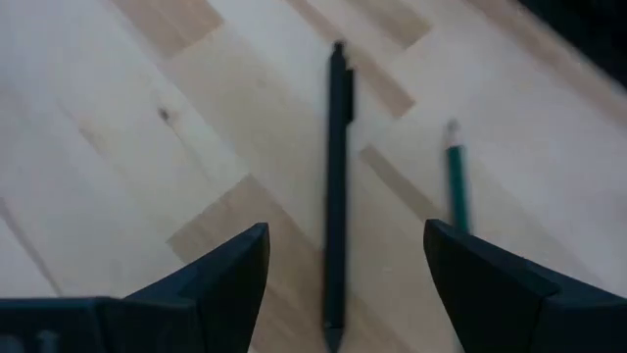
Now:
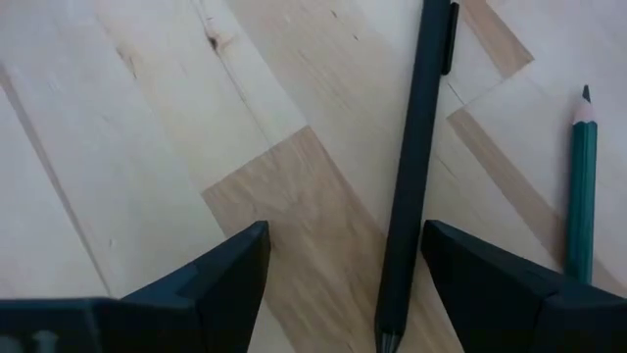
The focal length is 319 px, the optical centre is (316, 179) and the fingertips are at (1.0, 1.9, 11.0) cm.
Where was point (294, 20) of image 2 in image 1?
[231, 90]
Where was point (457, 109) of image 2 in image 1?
[365, 145]
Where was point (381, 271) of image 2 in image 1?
[322, 277]
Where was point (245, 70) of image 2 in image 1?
[193, 134]
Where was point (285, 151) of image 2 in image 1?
[234, 195]
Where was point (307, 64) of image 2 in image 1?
[244, 125]
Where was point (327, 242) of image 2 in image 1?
[276, 261]
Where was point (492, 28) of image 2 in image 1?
[382, 83]
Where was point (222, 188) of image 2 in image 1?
[186, 232]
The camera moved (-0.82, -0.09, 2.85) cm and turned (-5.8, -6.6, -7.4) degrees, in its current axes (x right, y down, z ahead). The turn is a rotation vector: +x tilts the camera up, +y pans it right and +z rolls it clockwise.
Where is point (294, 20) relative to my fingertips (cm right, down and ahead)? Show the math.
In image 1: (231, 90)
Lens distortion: small
With the camera's turn undone = (231, 90) rotated by (5.8, 6.6, 7.4) degrees = (281, 48)
Shift in y = 48 − 20 = 28 px
Pixels from centre = 48 − 179 = -131 px
Depth = (focal length × move down − pixels from centre × move ahead) / shift = (319 × (-0.09) − (-131) × 2.85) / 28 = (-28.71 − (-373.35)) / 28 = 344.64 / 28 = 12.3 cm
Right of the camera = (x − centre x) × depth / focal length = (294 − 316) × 12.3 / 319 = -0.8 cm
Down from the camera = (y − centre y) × depth / focal length = (20 − 179) × 12.3 / 319 = -6.1 cm
From the fingertips = (right, down, depth) − fingertips = (-0.8, -6.1, 12.3) − (1.0, 1.9, 11.0) = (-1.8, -8.0, 1.3) cm
Is that point where the fingertips would close? no
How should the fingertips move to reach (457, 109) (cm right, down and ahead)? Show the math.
In image 1: (365, 145)
Lens distortion: small
With the camera's turn undone = (365, 145) rotated by (5.8, 6.6, 7.4) degrees = (411, 120)
Shift in x = 411 − 457 = -46 px
Pixels from centre = 411 − 316 = 95 px
Depth = (focal length × move right − pixels from centre × move ahead) / shift = (319 × (-0.82) − 95 × 2.85) / (-46) = (-261.58 − 270.75) / (-46) = -532.33 / (-46) = 11.6 cm
Right of the camera = (x − centre x) × depth / focal length = (457 − 316) × 11.6 / 319 = 5.1 cm
Down from the camera = (y − centre y) × depth / focal length = (109 − 179) × 11.6 / 319 = -2.5 cm
From the fingertips = (right, down, depth) − fingertips = (5.1, -2.5, 11.6) − (1.0, 1.9, 11.0) = (4.1, -4.4, 0.6) cm
Is that point where the fingertips would close? no
